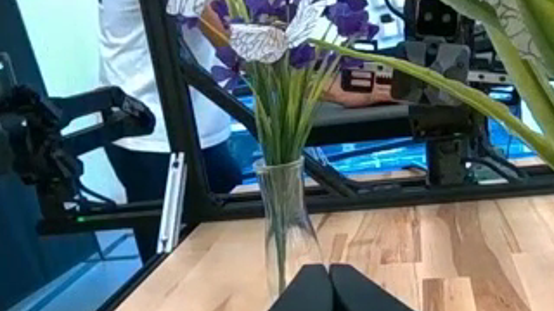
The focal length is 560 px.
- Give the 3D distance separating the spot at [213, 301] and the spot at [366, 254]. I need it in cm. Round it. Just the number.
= 18
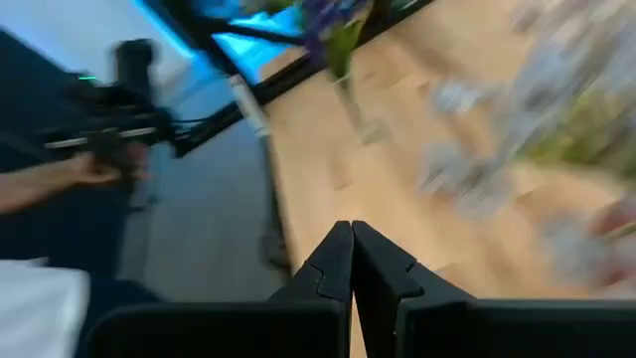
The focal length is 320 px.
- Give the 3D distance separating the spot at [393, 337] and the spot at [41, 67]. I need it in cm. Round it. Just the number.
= 297
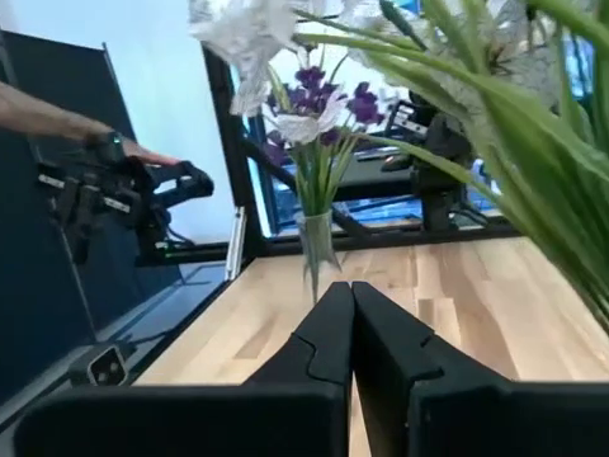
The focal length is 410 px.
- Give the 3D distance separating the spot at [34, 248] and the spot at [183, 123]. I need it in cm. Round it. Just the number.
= 164
